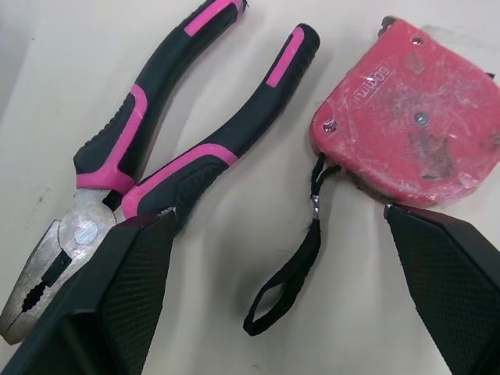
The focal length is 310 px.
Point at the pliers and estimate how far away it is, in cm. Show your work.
Position in the image: (110, 162)
Edge pixels: (98, 133), (190, 211)
Size in the image = sqrt((190 - 98)^2 + (211 - 133)^2) = 121 px
True size: about 4.6 cm
Distance from the camera = focal length * true size / size in the image = 310 * 4.6 / 121 = 11.8 cm
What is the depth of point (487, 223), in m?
0.11
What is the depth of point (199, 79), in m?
0.13
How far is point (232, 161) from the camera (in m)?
0.11
